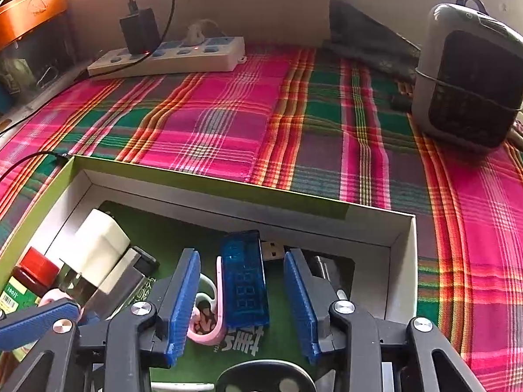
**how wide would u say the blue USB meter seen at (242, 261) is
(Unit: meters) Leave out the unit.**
0.021

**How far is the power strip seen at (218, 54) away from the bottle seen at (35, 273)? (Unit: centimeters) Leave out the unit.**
30.5

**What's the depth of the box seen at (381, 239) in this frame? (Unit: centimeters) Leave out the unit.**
13.9

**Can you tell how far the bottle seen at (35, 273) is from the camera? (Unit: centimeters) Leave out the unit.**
13.0

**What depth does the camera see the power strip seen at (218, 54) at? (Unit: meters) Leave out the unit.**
0.310

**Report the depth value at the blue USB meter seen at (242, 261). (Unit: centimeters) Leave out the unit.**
13.6

